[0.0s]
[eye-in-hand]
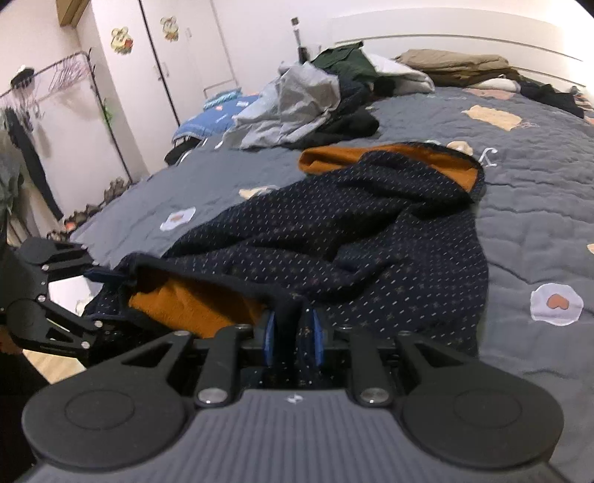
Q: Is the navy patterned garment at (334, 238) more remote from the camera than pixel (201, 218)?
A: no
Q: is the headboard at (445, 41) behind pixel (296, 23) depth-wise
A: no
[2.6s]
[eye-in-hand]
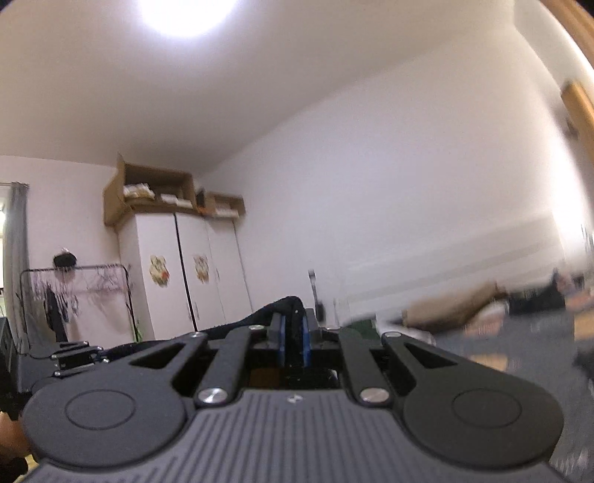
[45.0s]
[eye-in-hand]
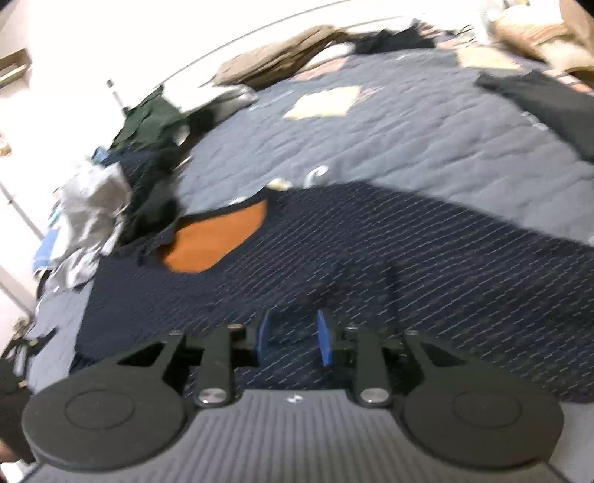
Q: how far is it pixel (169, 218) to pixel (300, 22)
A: 133.6cm
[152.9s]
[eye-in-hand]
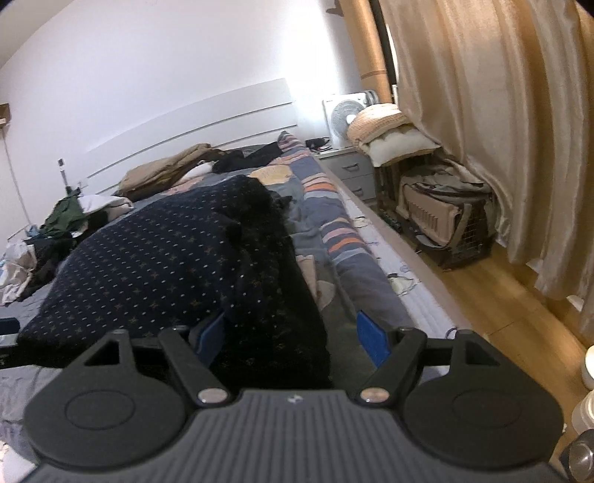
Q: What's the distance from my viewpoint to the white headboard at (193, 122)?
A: 164.7cm
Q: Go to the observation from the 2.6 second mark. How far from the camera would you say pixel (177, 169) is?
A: 289.4cm
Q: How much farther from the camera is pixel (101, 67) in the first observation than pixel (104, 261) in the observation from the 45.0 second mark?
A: 92.1cm
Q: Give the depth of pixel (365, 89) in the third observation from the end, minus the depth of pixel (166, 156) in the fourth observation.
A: 28.9cm
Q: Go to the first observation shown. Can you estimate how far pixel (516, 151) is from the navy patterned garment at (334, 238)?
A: 46.5cm
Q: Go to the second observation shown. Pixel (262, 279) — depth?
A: 273.3cm
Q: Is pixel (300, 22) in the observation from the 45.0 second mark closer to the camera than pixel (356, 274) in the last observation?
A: no
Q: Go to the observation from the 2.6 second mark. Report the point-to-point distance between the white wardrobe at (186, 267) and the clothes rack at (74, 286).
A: 104.4cm
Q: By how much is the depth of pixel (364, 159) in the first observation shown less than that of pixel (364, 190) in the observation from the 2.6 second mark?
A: 176.5cm
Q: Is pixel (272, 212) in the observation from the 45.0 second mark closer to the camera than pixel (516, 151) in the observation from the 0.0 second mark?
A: yes
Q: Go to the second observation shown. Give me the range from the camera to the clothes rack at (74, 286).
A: 175.1cm
